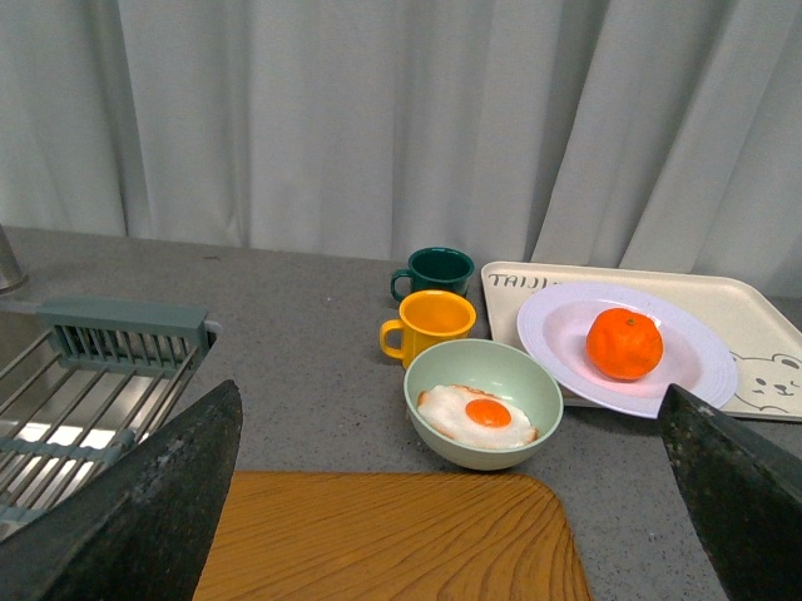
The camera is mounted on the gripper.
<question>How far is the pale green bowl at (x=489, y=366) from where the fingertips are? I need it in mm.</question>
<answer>It measures 381 mm.</answer>
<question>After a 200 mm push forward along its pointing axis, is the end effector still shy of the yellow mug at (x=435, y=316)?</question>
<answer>yes</answer>
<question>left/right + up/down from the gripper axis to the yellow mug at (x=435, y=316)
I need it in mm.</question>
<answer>Aligning the claw with the yellow mug at (x=435, y=316) in the tool frame takes 27 mm to the right and 202 mm down.</answer>
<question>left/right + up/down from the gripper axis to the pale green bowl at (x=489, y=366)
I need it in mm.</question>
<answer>Move 75 mm to the right and 218 mm down.</answer>
